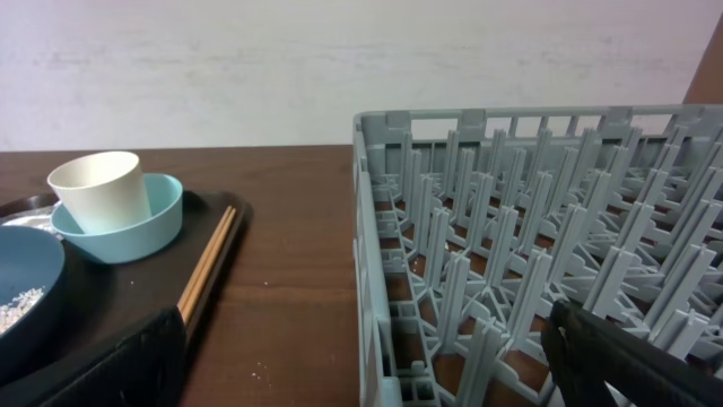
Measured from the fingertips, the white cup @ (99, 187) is 32.3 cm away.
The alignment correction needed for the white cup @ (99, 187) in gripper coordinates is 22.9 cm to the left and 5.0 cm down.
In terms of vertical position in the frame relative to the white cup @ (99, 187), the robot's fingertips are further down.
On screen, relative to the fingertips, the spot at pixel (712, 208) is higher.
